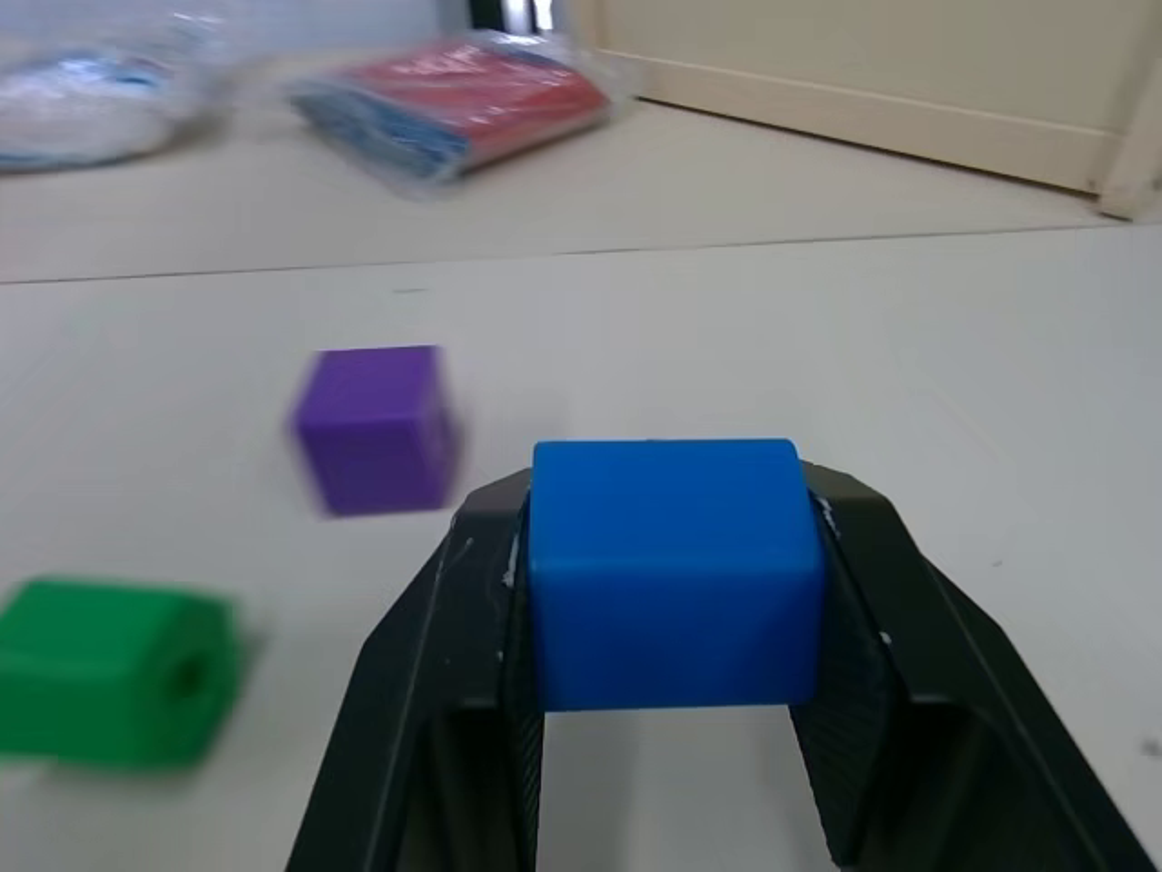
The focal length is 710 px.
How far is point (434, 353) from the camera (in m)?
0.166
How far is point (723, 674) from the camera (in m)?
0.073
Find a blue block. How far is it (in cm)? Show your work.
Location: (667, 565)
Edge pixels: (529, 576), (823, 571)
Span in pixels = √((823 - 529)² + (576 - 571)²) = 294 px
Real span ≈ 2.8 cm
Distance from the camera = focal length × real span / span in pixels = 710 × 2.8 / 294 = 6.8 cm
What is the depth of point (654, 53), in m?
0.383
